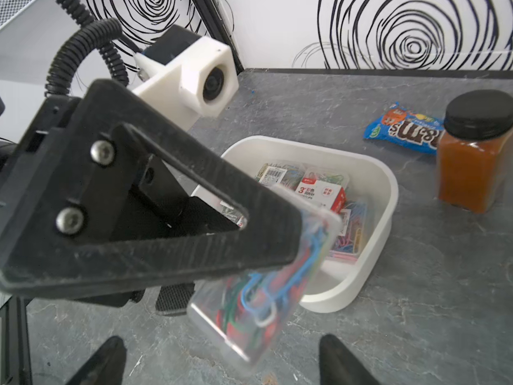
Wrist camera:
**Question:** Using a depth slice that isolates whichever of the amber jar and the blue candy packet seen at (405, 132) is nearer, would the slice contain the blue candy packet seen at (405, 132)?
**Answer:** no

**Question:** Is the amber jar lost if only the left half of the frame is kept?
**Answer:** yes

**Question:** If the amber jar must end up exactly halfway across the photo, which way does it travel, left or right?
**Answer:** left

